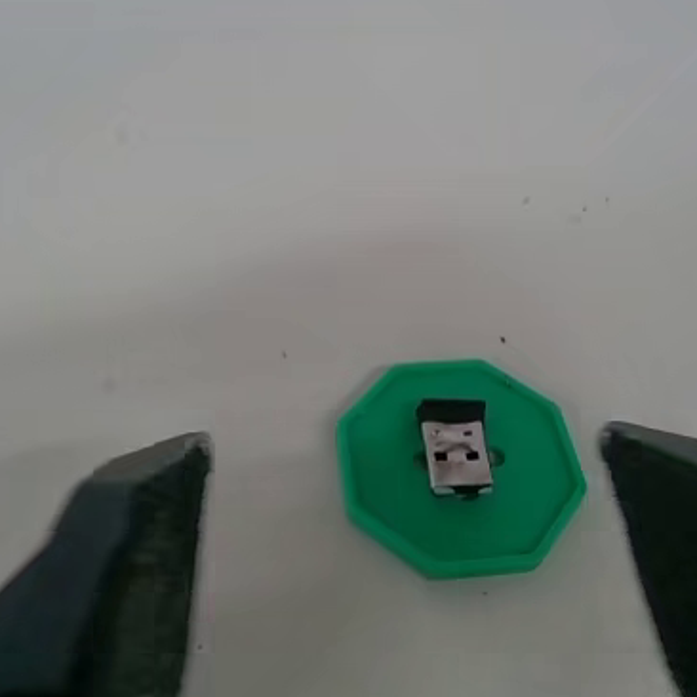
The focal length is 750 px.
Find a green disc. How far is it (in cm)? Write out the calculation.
Location: (496, 532)
Opposite edges: (360, 400), (558, 536)
Size in the image = sqrt((558 - 360)^2 + (536 - 400)^2) = 240 px
Physical size ≈ 4.8 cm
Depth = focal length * physical size / size in the image = 750 * 4.8 / 240 = 15.0 cm
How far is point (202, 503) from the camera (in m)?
0.095
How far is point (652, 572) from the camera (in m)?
0.086
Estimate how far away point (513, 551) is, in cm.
14.0
